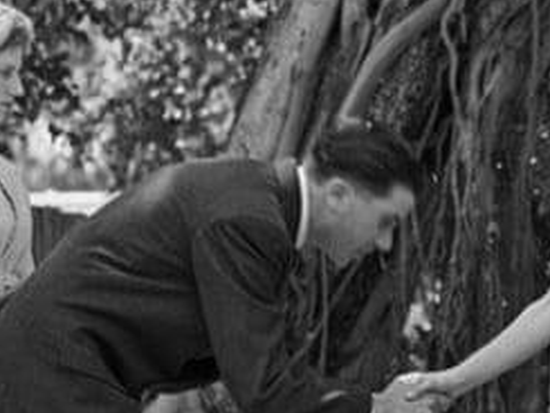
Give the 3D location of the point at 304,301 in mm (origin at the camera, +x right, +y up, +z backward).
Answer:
(89, -290, -8538)

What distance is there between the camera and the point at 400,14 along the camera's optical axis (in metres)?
8.25

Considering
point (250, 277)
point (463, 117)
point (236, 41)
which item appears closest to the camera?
point (250, 277)

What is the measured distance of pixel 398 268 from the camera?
8441 millimetres

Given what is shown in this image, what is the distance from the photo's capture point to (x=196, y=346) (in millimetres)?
4999

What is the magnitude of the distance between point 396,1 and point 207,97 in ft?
11.3

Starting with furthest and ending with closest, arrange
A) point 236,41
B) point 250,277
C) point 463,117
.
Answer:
point 236,41, point 463,117, point 250,277

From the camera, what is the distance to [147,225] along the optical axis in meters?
4.96

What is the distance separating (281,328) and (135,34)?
6.58 m

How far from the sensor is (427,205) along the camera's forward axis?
8.41 metres

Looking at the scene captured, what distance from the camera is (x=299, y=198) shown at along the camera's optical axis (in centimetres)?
496

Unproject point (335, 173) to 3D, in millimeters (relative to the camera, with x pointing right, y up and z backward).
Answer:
(106, 57, -4940)

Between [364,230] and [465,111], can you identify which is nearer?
[364,230]

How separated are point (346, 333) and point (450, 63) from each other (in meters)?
0.94

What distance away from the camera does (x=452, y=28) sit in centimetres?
823

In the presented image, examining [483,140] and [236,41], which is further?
[236,41]

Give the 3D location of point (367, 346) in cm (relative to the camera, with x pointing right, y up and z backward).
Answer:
(28, -43, -859)

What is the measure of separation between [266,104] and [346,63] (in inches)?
11.4

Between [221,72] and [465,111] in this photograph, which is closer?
[465,111]

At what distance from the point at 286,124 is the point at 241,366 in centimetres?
371

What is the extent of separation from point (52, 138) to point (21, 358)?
5.46 metres

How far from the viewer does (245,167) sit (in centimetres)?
499

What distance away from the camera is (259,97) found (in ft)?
28.2
